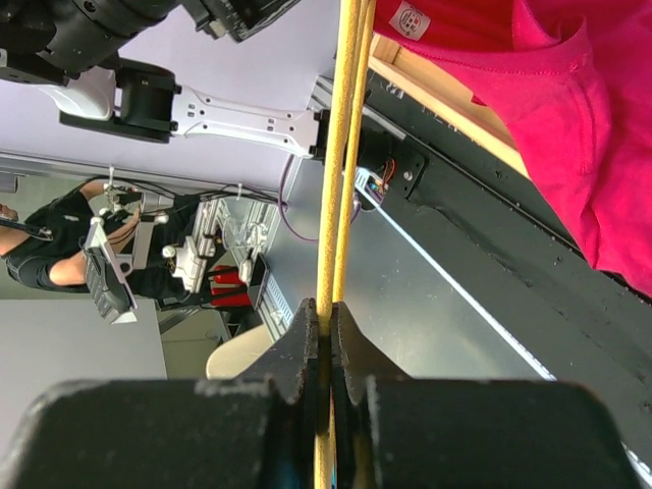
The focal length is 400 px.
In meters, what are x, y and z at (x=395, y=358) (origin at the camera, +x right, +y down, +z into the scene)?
(0.103, 0.171, 0.623)

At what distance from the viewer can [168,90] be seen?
0.50m

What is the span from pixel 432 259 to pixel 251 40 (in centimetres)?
54.3

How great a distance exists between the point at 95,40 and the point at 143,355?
2532mm

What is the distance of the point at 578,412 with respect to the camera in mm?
32

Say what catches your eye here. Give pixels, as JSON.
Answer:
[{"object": "small white neck label", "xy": [411, 17]}]

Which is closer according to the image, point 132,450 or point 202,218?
point 132,450

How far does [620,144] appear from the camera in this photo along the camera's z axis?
1.068ft

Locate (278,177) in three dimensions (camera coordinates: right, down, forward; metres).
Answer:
(-0.124, -0.171, 0.963)

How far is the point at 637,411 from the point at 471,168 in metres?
0.33

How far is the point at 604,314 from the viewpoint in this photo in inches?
15.18

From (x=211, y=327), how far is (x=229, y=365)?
1.91 metres

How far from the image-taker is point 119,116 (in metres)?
0.49

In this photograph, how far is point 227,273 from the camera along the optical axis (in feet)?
7.77

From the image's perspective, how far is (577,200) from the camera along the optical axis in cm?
35.6

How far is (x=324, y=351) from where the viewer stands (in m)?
0.10

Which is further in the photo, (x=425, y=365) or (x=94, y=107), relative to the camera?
(x=425, y=365)

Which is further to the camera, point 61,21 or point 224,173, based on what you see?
point 224,173
